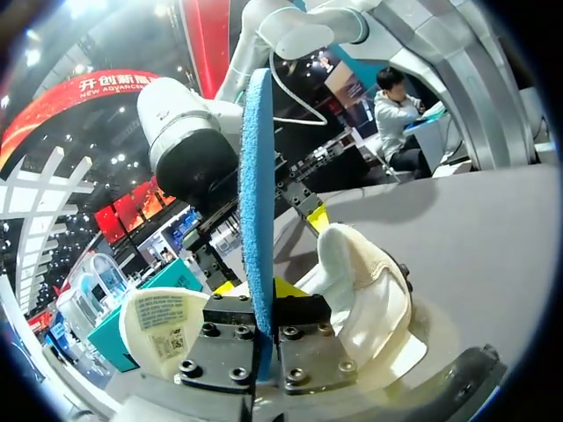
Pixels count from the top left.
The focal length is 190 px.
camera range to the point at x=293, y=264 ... 37.7 cm
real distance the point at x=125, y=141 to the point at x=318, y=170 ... 537.9 cm
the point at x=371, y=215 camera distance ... 33.0 cm
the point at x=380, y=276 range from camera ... 8.7 cm
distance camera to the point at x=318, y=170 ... 241.5 cm
